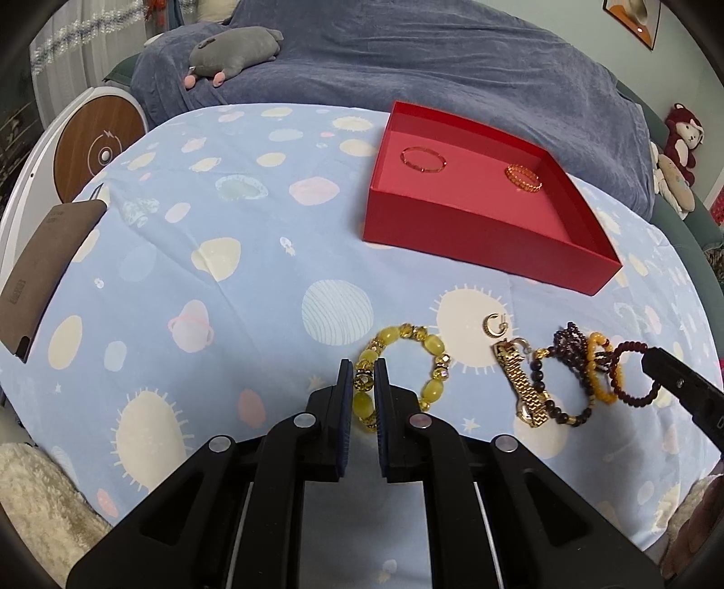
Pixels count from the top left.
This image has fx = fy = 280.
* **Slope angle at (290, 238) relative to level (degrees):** 0
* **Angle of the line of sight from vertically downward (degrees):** 35
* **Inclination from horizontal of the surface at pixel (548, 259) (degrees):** 88
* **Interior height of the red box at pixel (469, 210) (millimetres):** 48
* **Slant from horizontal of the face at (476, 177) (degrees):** 1
